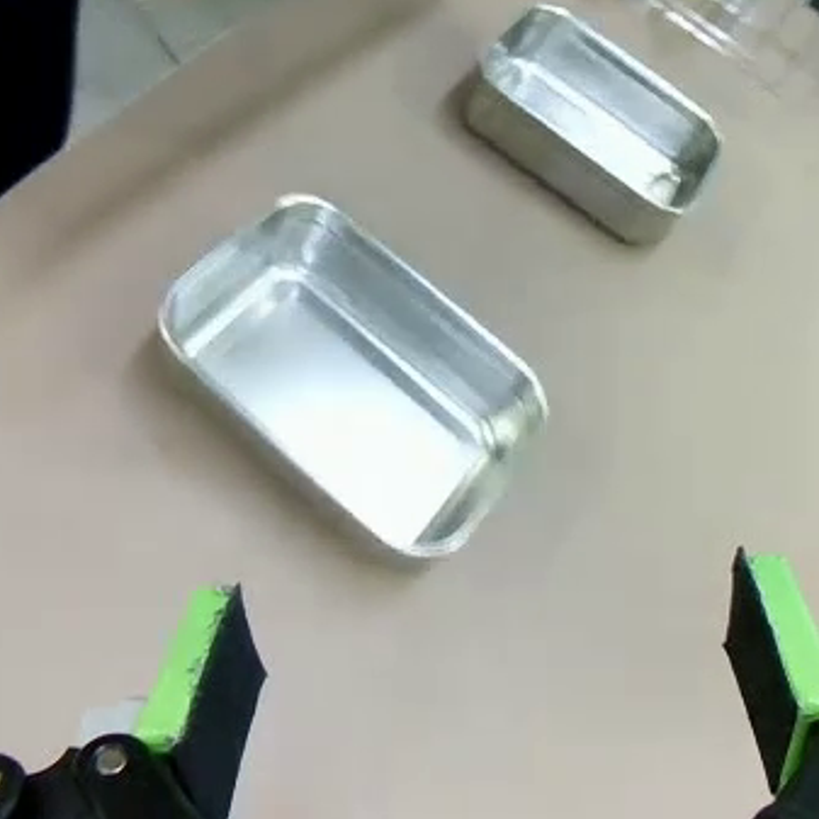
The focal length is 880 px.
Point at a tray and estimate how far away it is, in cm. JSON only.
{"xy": [353, 368], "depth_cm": 49.1}
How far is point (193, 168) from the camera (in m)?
0.52
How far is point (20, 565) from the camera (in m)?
0.37
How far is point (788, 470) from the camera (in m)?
0.58
